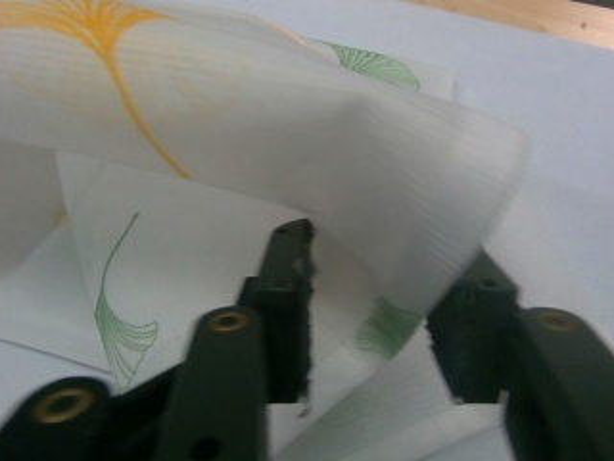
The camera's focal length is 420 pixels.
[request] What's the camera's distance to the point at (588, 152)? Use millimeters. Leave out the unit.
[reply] 197
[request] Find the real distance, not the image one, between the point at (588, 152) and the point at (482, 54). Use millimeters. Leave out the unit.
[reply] 83
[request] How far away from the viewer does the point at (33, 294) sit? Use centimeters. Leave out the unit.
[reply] 19.8
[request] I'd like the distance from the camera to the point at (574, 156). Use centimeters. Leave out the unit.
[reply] 19.7
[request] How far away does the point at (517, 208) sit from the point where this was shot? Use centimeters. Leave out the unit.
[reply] 18.9
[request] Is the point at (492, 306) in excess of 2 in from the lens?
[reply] Yes.
